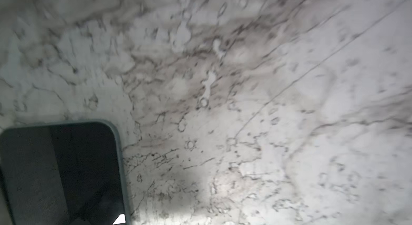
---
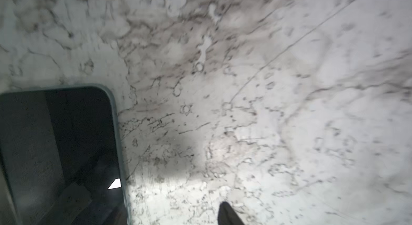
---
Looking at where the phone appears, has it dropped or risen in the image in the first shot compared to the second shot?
dropped

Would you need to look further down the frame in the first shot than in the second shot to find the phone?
yes

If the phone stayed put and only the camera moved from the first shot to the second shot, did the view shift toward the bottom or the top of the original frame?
the bottom

